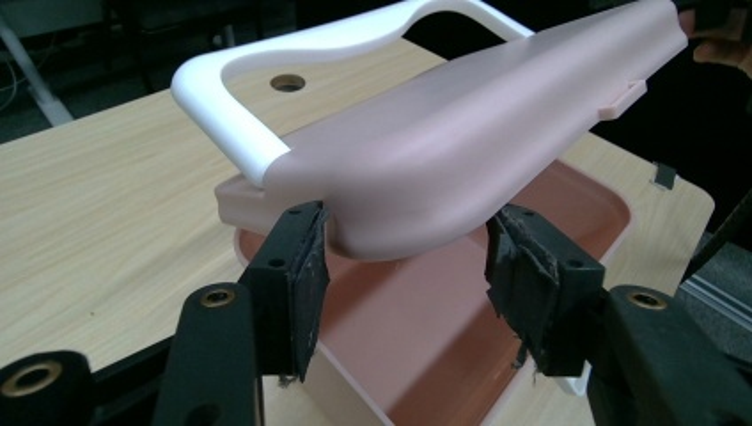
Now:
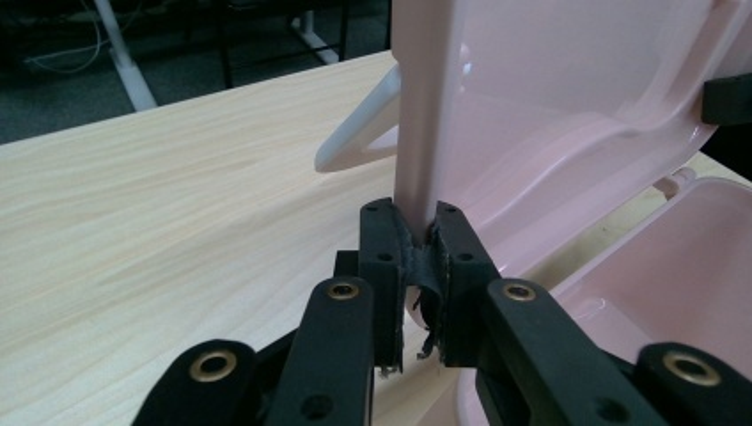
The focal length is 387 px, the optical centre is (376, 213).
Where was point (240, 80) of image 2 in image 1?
hidden
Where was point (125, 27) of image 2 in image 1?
[40, 64]
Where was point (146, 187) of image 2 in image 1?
[64, 184]
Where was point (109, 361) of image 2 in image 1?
[45, 306]
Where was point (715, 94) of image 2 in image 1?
moved
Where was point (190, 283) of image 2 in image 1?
[107, 246]
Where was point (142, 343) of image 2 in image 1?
[71, 291]
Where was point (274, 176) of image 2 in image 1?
[173, 162]
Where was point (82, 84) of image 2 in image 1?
[2, 125]
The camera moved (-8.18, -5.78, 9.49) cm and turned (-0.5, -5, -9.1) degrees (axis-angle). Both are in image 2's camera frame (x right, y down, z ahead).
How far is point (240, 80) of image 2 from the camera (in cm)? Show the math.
In image 1: hidden, so can't triangulate
Depth by eye ≈ 149.3 cm
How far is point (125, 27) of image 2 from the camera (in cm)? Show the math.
In image 1: (40, 64)
Lens distortion: small
Corrected for the turn = (40, 64) rotated by (0.5, 5, 9.1) degrees = (119, 24)
Disparity in x = 119 - 125 = -6 px, too small to triangulate
Depth by eye ≈ 156.3 cm
